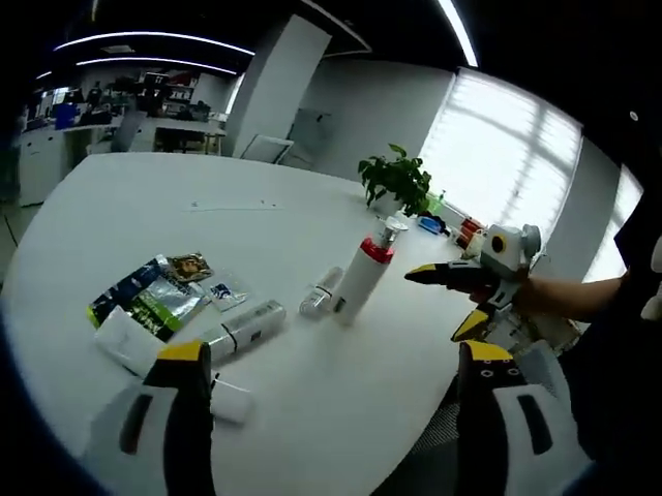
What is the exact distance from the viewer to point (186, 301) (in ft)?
0.738

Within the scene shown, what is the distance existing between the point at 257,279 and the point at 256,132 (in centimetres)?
277.6

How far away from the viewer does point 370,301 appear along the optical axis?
393 mm

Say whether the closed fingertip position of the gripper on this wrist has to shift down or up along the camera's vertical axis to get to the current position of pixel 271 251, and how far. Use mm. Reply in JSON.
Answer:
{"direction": "up", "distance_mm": 42}

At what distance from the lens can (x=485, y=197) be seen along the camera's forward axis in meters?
1.911

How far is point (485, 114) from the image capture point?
1.716 m

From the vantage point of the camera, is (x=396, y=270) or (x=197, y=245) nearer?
(x=197, y=245)

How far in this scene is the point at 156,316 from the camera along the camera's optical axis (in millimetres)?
181

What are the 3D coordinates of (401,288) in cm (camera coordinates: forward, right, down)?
(47.5, 15.1, 9.5)

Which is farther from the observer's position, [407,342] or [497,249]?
[407,342]

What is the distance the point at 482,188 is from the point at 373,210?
172.6cm

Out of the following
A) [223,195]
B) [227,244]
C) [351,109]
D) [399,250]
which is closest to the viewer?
[227,244]

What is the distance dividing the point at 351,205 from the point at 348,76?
10.389ft

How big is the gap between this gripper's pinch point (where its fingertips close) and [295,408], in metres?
0.131

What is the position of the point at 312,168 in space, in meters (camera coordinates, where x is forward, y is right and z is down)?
(3.355, -0.365, -1.258)

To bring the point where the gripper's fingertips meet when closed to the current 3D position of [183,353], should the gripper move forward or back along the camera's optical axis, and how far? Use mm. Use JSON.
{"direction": "back", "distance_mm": 51}

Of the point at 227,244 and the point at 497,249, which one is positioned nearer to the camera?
the point at 497,249

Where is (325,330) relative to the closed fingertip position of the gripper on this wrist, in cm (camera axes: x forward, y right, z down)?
(16.7, -1.2, 6.7)

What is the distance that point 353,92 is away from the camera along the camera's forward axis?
274.3 cm

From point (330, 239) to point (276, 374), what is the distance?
39.2 centimetres

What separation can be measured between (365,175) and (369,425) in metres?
1.066

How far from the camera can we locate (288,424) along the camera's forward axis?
15.7 cm

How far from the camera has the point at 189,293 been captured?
237 millimetres

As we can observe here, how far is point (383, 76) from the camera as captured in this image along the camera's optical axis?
2.413m

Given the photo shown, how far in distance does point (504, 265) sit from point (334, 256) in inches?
13.61

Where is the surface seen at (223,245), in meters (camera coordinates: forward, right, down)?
(0.360, -0.202, -0.003)

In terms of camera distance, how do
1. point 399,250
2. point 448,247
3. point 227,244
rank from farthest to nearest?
point 448,247 > point 399,250 > point 227,244
